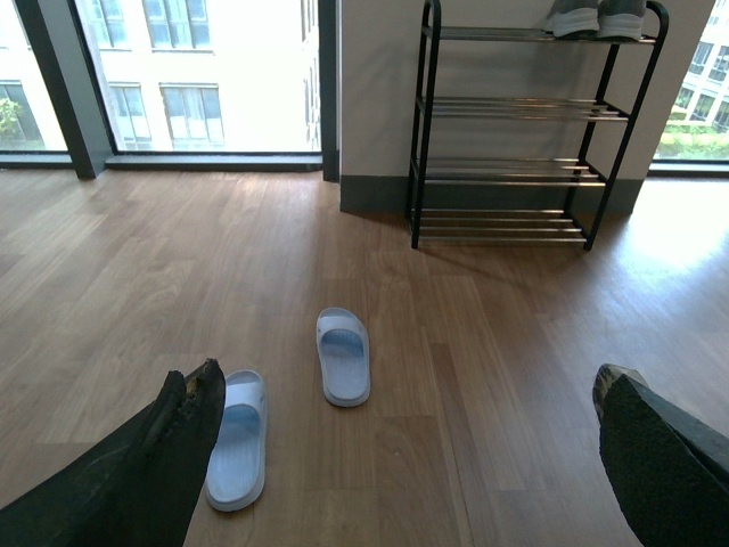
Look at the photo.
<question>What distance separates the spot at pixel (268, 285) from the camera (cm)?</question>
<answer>about 102.5 centimetres</answer>
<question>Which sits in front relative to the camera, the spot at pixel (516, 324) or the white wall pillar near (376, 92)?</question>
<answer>the spot at pixel (516, 324)</answer>
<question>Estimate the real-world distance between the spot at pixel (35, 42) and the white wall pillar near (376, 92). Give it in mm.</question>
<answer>about 1093 millimetres</answer>
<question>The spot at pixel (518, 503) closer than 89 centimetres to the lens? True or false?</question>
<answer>true</answer>
